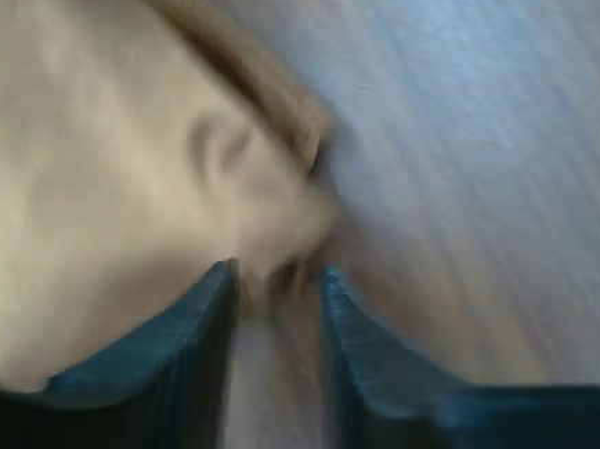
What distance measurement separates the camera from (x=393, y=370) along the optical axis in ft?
0.262

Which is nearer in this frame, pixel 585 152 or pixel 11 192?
pixel 585 152

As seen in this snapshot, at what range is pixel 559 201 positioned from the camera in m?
0.156

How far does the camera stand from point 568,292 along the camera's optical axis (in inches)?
6.16

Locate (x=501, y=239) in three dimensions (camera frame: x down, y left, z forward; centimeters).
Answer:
(0.4, -6.0, 16.0)

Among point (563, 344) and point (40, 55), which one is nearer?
point (563, 344)

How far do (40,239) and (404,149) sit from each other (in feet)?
0.413

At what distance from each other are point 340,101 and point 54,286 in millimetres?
115

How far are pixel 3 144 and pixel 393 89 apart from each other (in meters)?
0.135

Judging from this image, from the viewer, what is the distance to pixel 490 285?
16.1 centimetres

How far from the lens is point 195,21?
0.170 metres

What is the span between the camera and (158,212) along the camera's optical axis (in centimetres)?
17.6

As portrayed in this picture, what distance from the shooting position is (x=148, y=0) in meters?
0.173

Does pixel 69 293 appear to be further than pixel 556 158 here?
Yes

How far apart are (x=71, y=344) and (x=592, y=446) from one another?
0.596ft

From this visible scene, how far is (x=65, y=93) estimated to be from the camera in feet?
0.591

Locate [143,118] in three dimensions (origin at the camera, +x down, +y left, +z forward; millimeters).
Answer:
(-35, 51, 174)

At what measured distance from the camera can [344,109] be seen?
167 millimetres

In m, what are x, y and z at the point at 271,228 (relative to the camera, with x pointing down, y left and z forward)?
(0.001, 0.009, 0.165)

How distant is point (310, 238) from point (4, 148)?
112 millimetres

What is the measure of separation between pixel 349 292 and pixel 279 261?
47 millimetres
